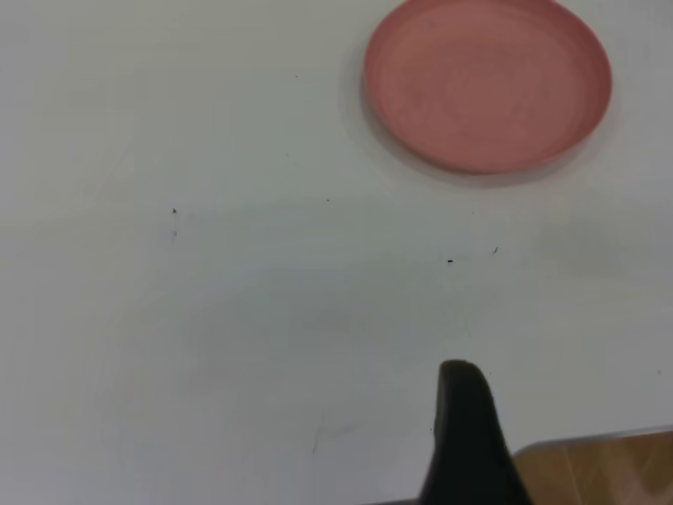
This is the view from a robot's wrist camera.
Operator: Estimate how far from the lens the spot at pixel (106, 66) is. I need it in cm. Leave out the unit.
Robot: 54.9
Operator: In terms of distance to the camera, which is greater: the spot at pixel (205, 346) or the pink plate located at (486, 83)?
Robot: pink plate located at (486, 83)
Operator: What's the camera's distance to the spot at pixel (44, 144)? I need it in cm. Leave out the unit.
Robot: 51.3
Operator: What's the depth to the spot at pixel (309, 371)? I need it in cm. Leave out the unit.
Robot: 42.8
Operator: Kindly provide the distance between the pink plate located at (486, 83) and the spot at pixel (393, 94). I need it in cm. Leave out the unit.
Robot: 7.8
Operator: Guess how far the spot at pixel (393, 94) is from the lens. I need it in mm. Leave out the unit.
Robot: 531
